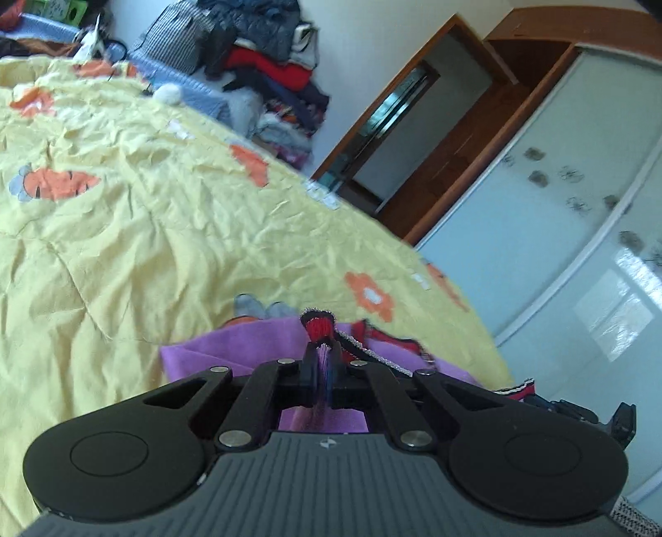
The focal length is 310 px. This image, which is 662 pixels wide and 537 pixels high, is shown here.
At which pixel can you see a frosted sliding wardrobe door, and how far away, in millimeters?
(558, 231), 935 millimeters

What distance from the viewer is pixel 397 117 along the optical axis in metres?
3.616

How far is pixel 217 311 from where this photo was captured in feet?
0.810

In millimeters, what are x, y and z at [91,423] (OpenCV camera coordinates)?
(-56, 35, 51)

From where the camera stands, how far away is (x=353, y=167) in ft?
13.221

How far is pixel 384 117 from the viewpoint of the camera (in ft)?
12.092

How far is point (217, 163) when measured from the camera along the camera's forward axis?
0.454 metres

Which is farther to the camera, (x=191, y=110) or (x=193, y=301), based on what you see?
(x=191, y=110)

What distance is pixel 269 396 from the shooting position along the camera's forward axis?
0.255ft

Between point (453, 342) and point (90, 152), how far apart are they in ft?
2.135

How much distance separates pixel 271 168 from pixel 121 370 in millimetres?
532

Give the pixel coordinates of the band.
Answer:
[317, 324]

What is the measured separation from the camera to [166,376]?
176 mm

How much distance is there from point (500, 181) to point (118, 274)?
1.582m

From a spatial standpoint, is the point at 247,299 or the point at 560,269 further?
the point at 560,269

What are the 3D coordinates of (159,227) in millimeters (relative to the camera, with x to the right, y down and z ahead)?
(-160, -48, 261)

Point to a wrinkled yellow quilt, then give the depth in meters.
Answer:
(165, 231), 0.268 meters

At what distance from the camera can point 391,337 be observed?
41.2cm

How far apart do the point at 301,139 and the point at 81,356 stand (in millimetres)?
2039

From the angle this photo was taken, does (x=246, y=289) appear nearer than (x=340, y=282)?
Yes
